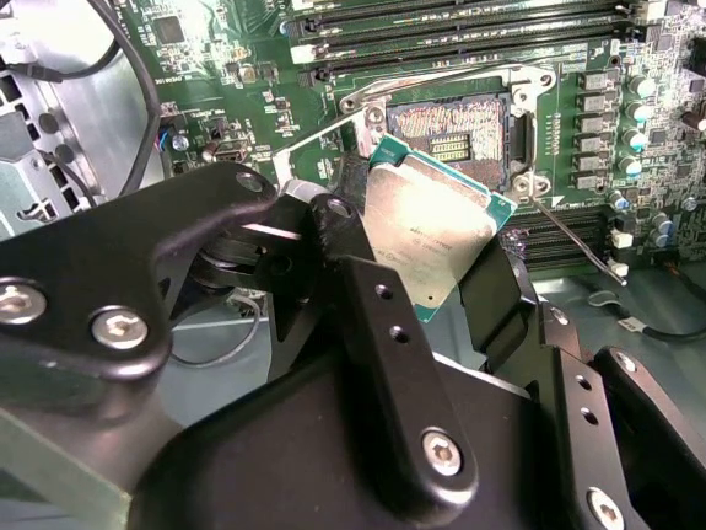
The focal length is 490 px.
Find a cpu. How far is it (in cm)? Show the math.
Position in the image: (432, 214)
Edge pixels: (367, 182), (472, 264)
Span in the image = sqrt((472 - 367)^2 + (264 - 182)^2) = 133 px
Actual span: about 4.1 cm
Distance from the camera = focal length * actual span / span in the image = 490 * 4.1 / 133 = 15.1 cm
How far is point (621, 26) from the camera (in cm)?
21.4
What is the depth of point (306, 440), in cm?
6.4
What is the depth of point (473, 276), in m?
0.149
